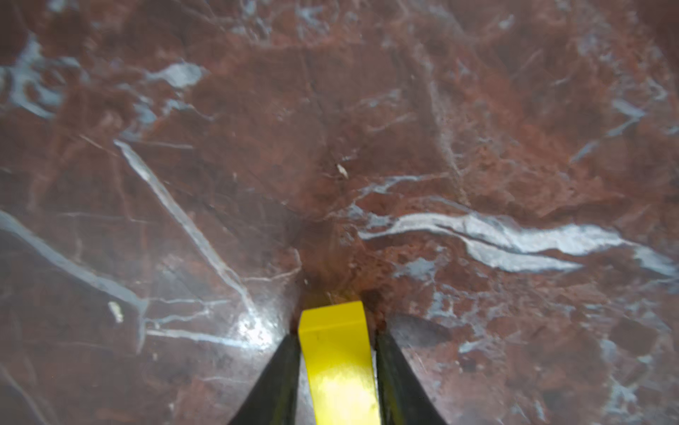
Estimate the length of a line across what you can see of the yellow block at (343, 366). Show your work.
Physical size ~ 2.3 cm
Endpoints: (307, 372), (371, 362)
Size in pixels = sqrt((371 - 307)**2 + (372 - 362)**2) = 65 px
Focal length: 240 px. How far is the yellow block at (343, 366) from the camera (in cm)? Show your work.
Depth = focal length * physical size / size in pixels = 240 * 2.3 / 65 = 8.5 cm
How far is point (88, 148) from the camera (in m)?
0.09
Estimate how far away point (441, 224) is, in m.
0.09
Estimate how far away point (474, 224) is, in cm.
9.0
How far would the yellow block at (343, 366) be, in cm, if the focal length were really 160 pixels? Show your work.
Depth = focal length * physical size / size in pixels = 160 * 2.3 / 65 = 5.7 cm
